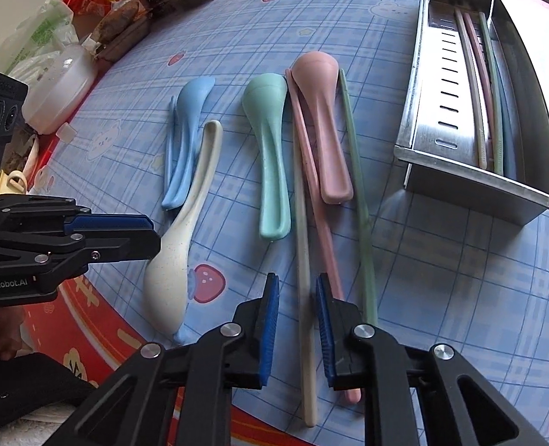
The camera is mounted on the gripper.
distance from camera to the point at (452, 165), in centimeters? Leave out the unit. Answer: 9.0
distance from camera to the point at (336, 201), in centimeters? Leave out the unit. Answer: 12.9
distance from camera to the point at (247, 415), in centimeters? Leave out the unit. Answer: 12.0
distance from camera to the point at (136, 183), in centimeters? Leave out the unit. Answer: 21.0
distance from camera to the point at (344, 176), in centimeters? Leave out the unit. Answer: 13.6
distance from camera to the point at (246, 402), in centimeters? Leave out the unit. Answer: 12.3
